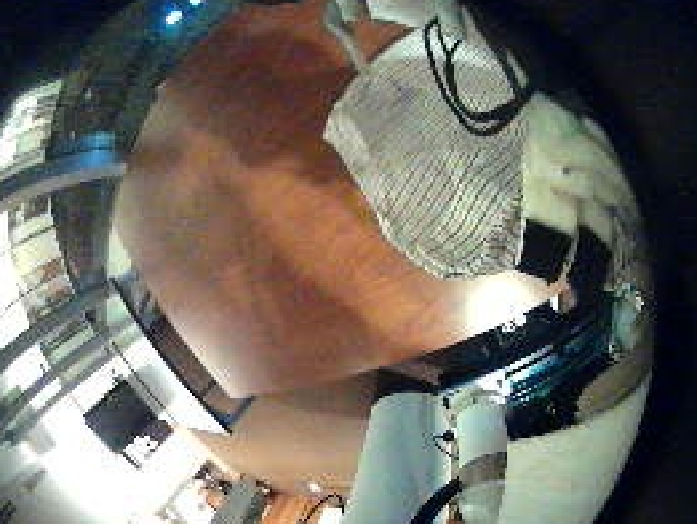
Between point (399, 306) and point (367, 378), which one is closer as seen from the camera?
point (399, 306)

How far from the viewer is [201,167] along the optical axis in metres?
0.239

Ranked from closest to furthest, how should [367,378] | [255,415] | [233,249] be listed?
[233,249] → [367,378] → [255,415]

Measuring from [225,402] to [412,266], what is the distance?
2613 millimetres

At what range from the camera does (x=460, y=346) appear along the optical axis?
89.6 centimetres

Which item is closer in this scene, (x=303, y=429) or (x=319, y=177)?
(x=319, y=177)

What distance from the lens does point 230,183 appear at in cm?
23.9

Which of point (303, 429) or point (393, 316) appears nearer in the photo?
point (393, 316)

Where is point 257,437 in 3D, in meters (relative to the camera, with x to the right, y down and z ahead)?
(-1.125, 2.313, 1.798)

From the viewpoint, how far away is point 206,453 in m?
2.853

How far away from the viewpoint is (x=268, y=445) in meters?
1.795

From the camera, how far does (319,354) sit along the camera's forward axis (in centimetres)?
27.9

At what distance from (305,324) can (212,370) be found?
0.331 m

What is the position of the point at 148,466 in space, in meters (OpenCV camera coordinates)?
(-4.759, 4.814, 1.439)

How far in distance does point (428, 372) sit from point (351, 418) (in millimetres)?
793

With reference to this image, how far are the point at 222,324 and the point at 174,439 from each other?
6.674m

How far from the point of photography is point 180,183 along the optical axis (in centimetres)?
25.1

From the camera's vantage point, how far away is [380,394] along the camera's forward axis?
107.0 centimetres

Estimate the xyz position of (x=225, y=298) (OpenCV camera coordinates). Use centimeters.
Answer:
(-20.4, 5.3, 29.0)

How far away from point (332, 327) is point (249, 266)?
0.484 feet

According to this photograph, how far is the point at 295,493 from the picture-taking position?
2.357 m

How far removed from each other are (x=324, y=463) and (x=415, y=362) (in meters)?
2.050

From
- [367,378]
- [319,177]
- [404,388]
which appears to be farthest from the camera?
[367,378]
